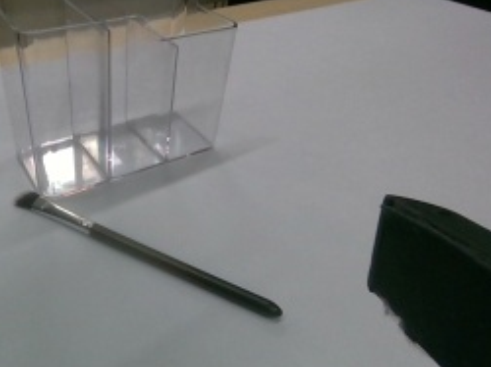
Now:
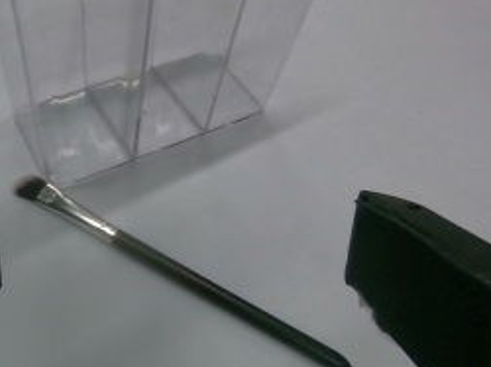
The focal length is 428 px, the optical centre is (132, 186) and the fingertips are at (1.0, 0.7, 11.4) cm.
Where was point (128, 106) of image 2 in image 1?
[102, 139]
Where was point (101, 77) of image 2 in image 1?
[81, 117]
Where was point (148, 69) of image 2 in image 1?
[114, 110]
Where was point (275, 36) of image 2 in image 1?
[208, 84]
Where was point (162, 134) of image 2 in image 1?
[131, 162]
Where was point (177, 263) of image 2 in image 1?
[146, 247]
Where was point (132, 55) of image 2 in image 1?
[101, 99]
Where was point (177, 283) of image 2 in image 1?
[148, 263]
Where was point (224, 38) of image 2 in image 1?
[168, 83]
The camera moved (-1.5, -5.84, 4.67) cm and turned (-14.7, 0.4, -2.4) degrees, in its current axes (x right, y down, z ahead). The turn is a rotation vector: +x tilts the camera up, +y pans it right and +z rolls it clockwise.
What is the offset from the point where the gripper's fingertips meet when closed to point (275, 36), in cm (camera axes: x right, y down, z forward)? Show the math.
Same point in image 1: (208, 84)
Lens distortion: small
Without the rotation = (208, 84) rotated by (14.7, -0.4, 2.4) degrees = (220, -39)
Disparity in y = -39 - 36 = -75 px
Pixels from centre = -39 - 186 = -225 px
Depth = (focal length * move down - pixels from centre * move ahead) / disparity = (428 * (-5.84) - (-225) * 4.67) / (-75) = (-2499.52 - (-1050.75)) / (-75) = -1448.77 / (-75) = 19.3 cm
Right of the camera = (x - centre x) * depth / focal length = (275 - 132) * 19.3 / 428 = 6.4 cm
Down from the camera = (y - centre y) * depth / focal length = (36 - 186) * 19.3 / 428 = -6.8 cm
From the fingertips = (right, down, depth) - fingertips = (6.4, -6.8, 19.3) - (1.0, 0.7, 11.4) = (5.4, -7.5, 7.9) cm
Would the fingertips close on that exact spot? no
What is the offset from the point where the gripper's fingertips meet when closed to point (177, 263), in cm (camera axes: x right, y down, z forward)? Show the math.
Same point in image 1: (146, 247)
Lens distortion: small
Without the rotation = (146, 247) rotated by (14.7, -0.4, 2.4) degrees = (143, 137)
Disparity in y = 137 - 263 = -126 px
Pixels from centre = 137 - 186 = -49 px
Depth = (focal length * move down - pixels from centre * move ahead) / disparity = (428 * (-5.84) - (-49) * 4.67) / (-126) = (-2499.52 - (-228.83)) / (-126) = -2270.69 / (-126) = 18.0 cm
Right of the camera = (x - centre x) * depth / focal length = (177 - 132) * 18.0 / 428 = 1.9 cm
Down from the camera = (y - centre y) * depth / focal length = (263 - 186) * 18.0 / 428 = 3.2 cm
From the fingertips = (right, down, depth) - fingertips = (1.9, 3.2, 18.0) - (1.0, 0.7, 11.4) = (0.9, 2.5, 6.6) cm
Would the fingertips close on that exact spot? no
